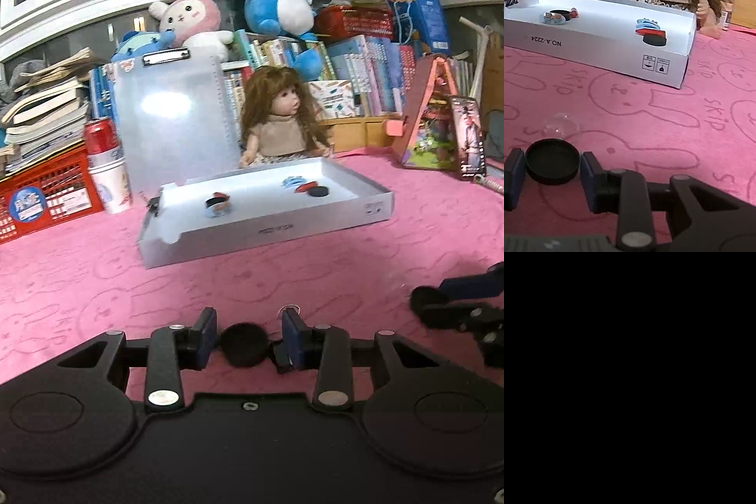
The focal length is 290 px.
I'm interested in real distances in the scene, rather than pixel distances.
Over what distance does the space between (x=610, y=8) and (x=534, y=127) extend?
0.339 meters

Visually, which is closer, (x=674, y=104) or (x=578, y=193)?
(x=578, y=193)

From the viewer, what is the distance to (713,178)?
0.193 meters

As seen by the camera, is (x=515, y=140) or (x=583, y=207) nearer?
(x=583, y=207)

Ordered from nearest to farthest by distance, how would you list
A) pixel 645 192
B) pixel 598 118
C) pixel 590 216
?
pixel 645 192
pixel 590 216
pixel 598 118

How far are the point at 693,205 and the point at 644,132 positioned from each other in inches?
5.74

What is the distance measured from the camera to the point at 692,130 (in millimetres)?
235

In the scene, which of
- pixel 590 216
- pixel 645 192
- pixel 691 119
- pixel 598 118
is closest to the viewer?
pixel 645 192

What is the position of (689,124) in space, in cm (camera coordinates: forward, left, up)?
(24.2, -5.0, 0.1)

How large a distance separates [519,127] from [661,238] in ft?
0.414

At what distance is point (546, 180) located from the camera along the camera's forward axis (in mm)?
152

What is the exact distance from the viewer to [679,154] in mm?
208

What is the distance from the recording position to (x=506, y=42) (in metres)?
0.307

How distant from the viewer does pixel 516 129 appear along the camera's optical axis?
0.196 meters

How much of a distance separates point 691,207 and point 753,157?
0.534ft

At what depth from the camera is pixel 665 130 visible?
230 millimetres

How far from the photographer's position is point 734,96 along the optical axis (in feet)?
0.982

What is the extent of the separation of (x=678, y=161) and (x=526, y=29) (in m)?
0.217

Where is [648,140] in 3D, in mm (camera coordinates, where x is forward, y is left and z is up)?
(215, -14, -11)

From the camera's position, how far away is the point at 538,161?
0.156 meters

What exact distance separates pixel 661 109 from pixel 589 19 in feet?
0.844

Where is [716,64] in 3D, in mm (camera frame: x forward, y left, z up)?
(367, -117, 76)

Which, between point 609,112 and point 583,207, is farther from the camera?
point 609,112
